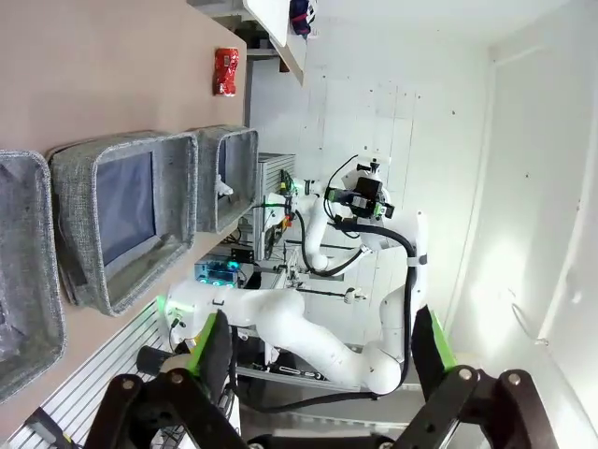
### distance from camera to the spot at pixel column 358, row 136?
Its depth is about 133.6 in.

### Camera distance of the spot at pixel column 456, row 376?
Close to 3.7 in.

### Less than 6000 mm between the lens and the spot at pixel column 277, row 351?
yes

